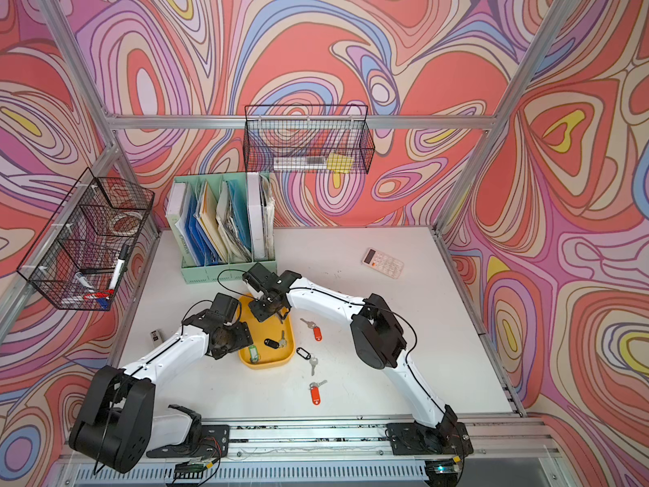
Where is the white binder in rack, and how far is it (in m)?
(255, 216), 0.954 m
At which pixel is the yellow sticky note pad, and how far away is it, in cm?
(336, 162), 93.1 cm
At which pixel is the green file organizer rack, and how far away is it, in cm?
(222, 225), 93.7 cm
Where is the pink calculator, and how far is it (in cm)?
(383, 263), 109.8 cm
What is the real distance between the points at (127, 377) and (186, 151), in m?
0.781
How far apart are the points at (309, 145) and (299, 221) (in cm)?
34.0
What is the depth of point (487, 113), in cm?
91.1
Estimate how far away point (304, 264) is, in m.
1.100
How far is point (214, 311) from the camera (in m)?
0.706
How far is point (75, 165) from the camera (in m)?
0.797
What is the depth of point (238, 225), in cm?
100.1
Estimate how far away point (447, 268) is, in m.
1.105
